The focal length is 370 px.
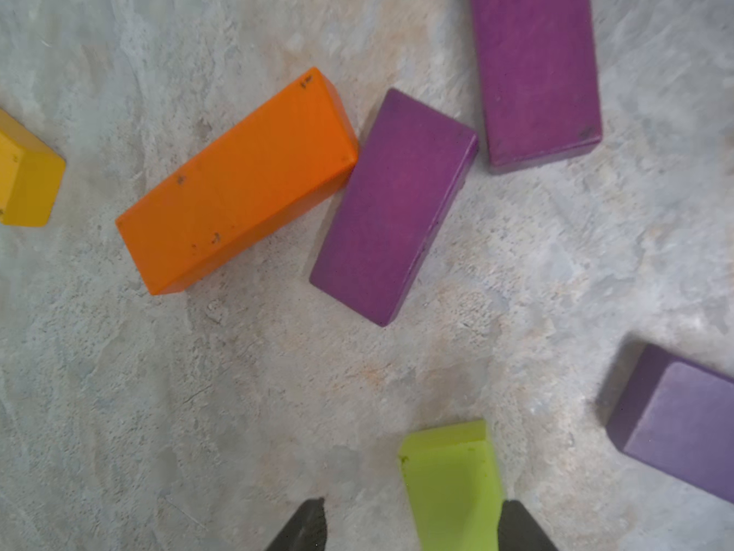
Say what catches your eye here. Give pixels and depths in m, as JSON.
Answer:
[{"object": "counter", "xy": [188, 415], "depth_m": 0.153}, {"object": "lime block", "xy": [448, 472], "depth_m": 0.104}]

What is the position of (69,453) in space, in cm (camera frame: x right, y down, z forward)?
(-13.3, 7.6, 17.8)

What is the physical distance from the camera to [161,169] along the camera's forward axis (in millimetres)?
147

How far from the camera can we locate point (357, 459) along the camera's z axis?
5.13 inches

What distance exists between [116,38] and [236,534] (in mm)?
180

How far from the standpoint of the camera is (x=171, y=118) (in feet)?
0.473

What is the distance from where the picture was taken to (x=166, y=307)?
5.98 inches

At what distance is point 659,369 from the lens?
0.086m

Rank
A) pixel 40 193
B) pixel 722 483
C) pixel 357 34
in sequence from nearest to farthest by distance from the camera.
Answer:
pixel 722 483, pixel 357 34, pixel 40 193

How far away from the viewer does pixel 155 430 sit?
0.525 ft

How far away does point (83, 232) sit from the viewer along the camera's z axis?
0.531 feet

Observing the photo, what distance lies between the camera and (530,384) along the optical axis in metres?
0.108

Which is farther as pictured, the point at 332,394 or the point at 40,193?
the point at 40,193

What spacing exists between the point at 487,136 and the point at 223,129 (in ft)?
0.297

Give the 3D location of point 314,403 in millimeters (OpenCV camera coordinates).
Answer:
(-18, 44, 134)

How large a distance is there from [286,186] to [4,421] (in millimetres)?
185

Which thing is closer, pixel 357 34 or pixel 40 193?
pixel 357 34

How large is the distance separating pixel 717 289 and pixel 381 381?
10.3 centimetres
